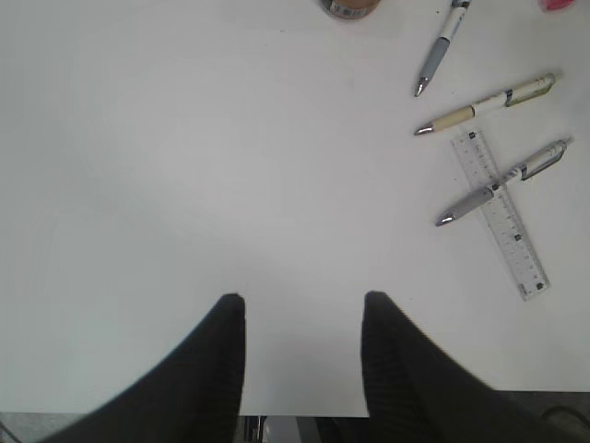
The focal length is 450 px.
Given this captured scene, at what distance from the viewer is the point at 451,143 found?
0.402m

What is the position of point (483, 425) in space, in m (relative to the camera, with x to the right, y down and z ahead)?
(0.026, 0.031, 0.065)

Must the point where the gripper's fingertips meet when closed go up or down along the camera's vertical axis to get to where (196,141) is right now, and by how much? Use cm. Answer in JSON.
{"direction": "up", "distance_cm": 8.6}

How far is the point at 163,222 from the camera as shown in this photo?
373mm

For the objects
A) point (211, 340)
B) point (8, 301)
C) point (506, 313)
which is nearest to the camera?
point (211, 340)

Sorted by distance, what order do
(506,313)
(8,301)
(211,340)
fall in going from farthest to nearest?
1. (506,313)
2. (8,301)
3. (211,340)

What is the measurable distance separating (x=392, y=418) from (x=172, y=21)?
0.371m

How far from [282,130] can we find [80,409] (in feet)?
0.906

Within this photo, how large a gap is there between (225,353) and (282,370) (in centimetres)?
30.5

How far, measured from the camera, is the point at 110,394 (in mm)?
364

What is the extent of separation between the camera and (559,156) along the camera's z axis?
40.7 centimetres

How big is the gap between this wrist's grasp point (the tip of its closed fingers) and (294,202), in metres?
0.267

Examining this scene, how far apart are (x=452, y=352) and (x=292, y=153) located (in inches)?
8.68

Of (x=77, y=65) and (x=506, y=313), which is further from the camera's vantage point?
(x=506, y=313)

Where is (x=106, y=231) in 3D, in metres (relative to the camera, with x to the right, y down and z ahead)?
(-0.153, 0.020, 0.368)

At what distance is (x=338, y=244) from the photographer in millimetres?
388

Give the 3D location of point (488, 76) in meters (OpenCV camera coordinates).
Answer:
(0.172, -0.117, 0.409)

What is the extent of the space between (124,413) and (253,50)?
35.9cm

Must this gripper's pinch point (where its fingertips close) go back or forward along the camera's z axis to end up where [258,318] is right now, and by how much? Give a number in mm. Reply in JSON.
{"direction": "forward", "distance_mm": 258}

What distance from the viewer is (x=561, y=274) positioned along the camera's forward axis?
40.9 cm

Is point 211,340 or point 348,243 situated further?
point 348,243

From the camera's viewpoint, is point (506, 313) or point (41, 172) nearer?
point (41, 172)

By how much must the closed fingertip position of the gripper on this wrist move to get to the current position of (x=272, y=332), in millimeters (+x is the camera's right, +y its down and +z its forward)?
(-22, 73, 259)

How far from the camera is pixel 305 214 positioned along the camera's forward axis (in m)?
0.386

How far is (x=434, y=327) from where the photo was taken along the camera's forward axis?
395mm

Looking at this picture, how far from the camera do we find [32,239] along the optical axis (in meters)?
0.362

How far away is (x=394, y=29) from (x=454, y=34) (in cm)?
5.2
